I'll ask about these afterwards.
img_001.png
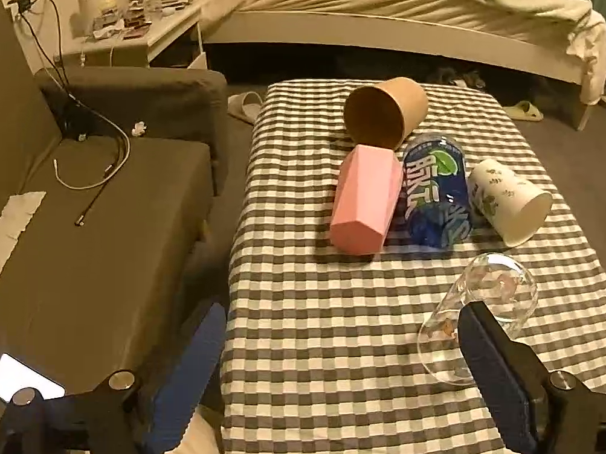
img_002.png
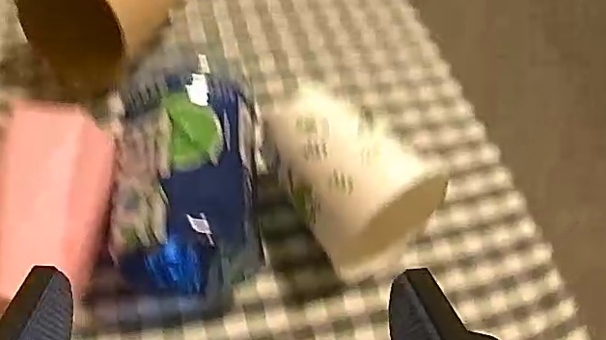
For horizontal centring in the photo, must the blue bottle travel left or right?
right

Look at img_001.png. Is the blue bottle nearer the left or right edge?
right

